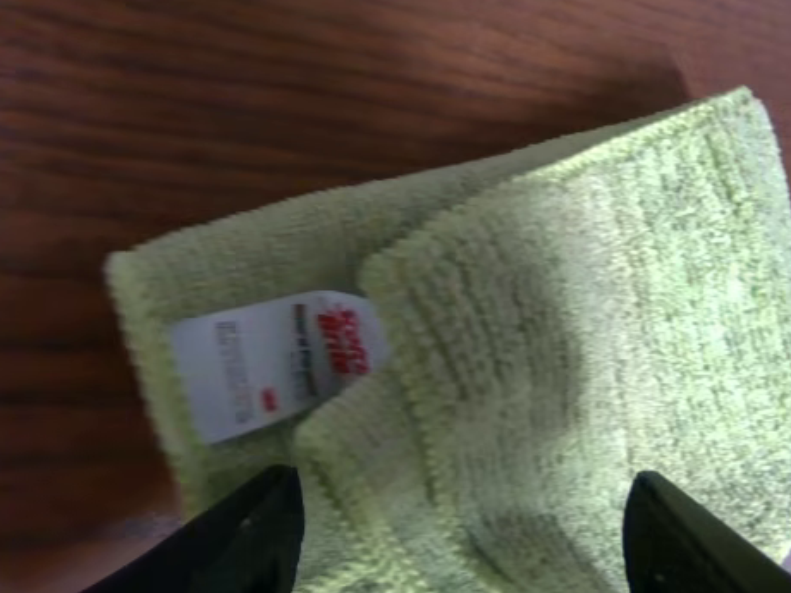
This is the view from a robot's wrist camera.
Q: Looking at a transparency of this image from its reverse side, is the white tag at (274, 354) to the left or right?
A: Right.
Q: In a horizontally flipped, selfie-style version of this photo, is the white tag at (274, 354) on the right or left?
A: Right.
